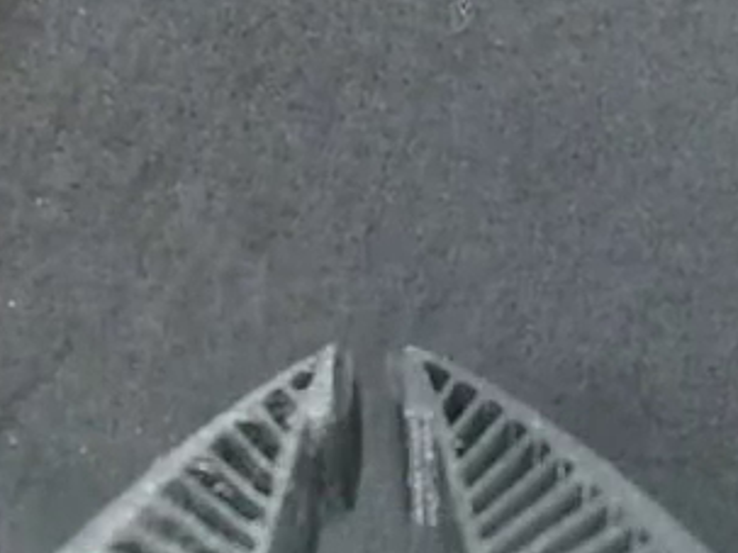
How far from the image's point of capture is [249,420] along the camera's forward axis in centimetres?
12.3

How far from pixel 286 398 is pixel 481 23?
10.3 centimetres

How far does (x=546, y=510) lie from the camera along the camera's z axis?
0.106 meters

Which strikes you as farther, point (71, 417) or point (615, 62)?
point (615, 62)

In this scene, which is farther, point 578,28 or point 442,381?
point 578,28

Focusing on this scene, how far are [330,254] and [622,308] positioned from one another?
0.051 m

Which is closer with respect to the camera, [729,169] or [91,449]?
[91,449]

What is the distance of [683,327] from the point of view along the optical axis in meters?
0.188

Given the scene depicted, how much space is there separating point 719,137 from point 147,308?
0.356ft

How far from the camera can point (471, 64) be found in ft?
0.662

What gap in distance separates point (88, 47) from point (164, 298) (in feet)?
0.156

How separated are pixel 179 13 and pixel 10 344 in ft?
0.214

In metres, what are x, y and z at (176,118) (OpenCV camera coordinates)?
(-0.033, -0.027, 0.190)

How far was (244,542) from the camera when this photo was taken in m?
0.106

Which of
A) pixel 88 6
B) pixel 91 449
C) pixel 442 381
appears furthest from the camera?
pixel 88 6

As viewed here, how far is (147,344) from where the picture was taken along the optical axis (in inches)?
6.92

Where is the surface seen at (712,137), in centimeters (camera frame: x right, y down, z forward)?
(6.5, -2.6, 20.3)

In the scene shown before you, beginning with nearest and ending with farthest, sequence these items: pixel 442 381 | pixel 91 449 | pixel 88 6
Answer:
pixel 442 381, pixel 91 449, pixel 88 6

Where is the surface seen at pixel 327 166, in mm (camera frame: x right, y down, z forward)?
(-7, -19, 191)

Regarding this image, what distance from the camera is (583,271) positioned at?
0.623ft

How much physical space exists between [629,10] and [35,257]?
11.8cm

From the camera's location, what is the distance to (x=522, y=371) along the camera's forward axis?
182mm

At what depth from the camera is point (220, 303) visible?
0.589ft
